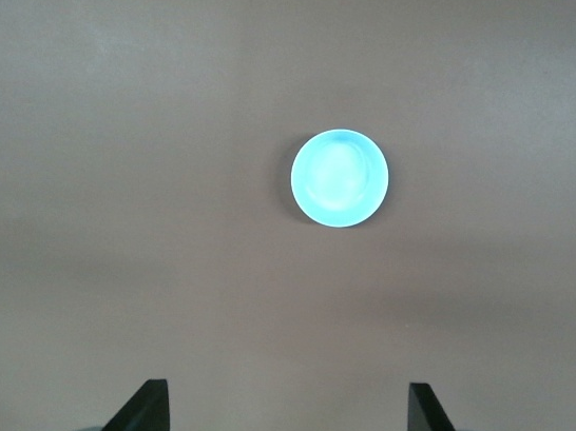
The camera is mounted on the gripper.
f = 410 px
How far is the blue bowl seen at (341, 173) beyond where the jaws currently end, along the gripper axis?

approx. 385 millimeters

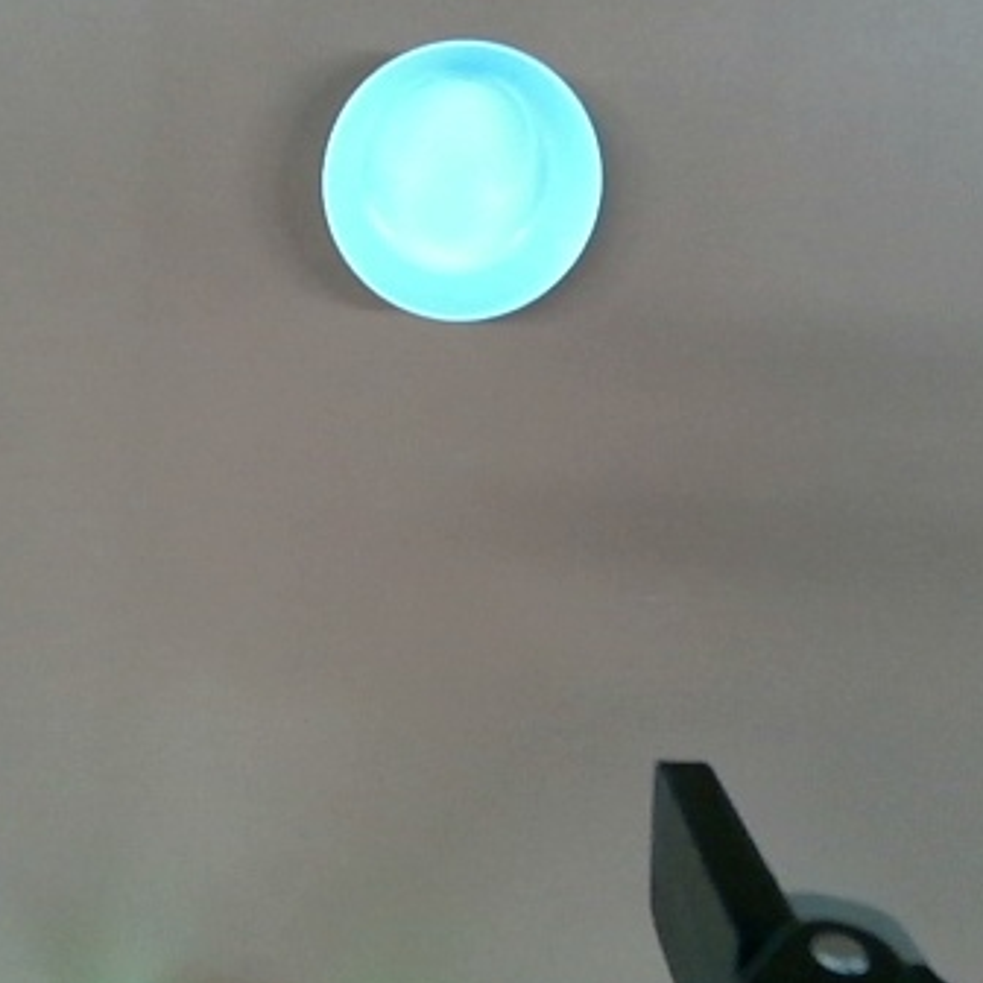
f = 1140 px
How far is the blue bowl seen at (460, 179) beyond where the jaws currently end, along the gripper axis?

approx. 370 millimeters

